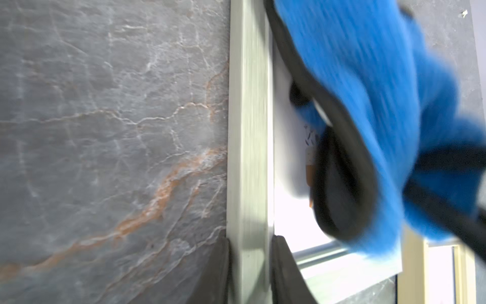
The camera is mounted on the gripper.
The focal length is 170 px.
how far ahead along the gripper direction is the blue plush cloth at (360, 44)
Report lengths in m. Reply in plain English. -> Estimated 0.025 meters.
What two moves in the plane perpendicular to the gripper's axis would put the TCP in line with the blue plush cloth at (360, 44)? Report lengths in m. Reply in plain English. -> It's 0.052 meters to the right and 0.093 meters up.
